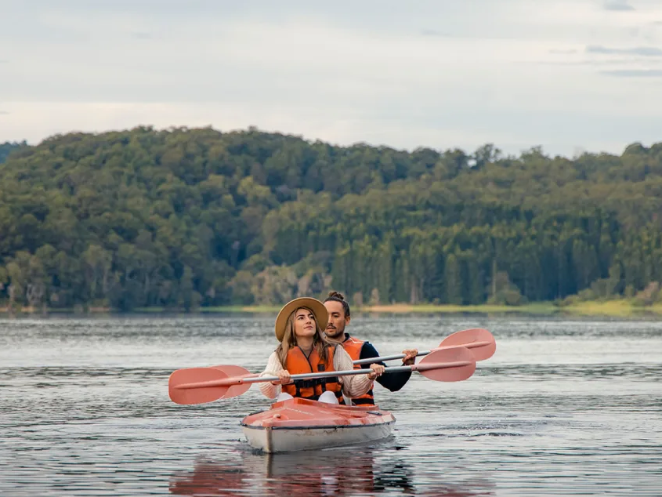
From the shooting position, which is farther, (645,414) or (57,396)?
(57,396)

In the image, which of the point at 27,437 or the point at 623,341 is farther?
the point at 623,341

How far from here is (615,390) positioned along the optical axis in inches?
1307

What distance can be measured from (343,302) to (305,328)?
3.64ft

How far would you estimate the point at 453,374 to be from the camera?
74.1 ft

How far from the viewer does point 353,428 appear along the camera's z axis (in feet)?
66.6

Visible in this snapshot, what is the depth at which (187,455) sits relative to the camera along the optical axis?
1991 cm

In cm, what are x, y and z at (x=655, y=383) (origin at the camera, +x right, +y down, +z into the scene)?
(717, 299, 3533)

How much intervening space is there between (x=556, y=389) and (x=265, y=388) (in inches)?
575

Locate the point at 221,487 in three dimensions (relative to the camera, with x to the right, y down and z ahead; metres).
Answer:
(-1.14, 2.49, 16.58)

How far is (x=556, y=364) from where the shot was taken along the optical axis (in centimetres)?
4491

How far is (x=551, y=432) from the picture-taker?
23.3 metres

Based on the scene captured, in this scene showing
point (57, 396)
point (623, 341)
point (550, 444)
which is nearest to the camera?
point (550, 444)

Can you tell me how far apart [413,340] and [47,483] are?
47.0m

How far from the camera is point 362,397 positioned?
69.7 feet

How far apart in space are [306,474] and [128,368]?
25319 millimetres

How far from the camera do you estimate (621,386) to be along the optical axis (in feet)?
114

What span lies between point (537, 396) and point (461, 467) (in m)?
13.4

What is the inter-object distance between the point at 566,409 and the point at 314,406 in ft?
30.0

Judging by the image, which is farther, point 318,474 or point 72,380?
point 72,380

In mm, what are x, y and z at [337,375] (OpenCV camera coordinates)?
(77, 1565, 19589)

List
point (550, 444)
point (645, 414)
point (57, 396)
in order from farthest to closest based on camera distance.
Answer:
point (57, 396), point (645, 414), point (550, 444)

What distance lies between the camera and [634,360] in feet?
155
